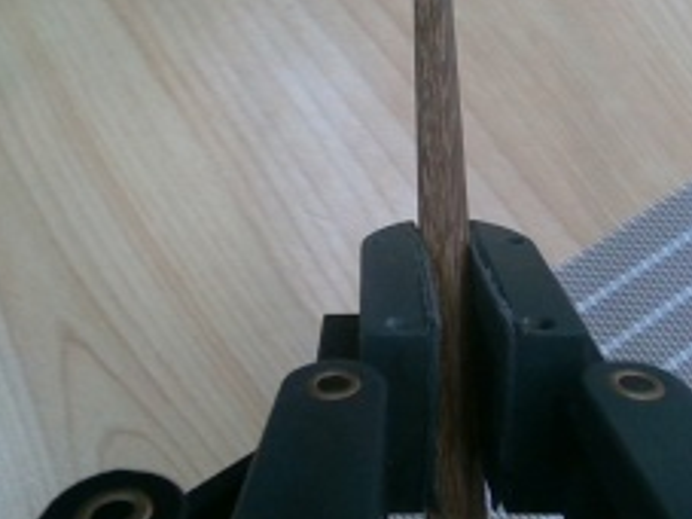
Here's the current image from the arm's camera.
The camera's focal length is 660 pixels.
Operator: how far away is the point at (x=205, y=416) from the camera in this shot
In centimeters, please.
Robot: 16.9 cm
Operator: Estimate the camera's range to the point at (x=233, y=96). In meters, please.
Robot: 0.202 m
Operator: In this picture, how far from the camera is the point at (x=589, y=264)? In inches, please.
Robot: 7.1 in
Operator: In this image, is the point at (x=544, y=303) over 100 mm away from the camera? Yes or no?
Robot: no
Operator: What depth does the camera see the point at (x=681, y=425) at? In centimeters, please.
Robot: 6.3 cm
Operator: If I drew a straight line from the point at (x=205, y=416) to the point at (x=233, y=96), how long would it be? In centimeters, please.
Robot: 9.5 cm
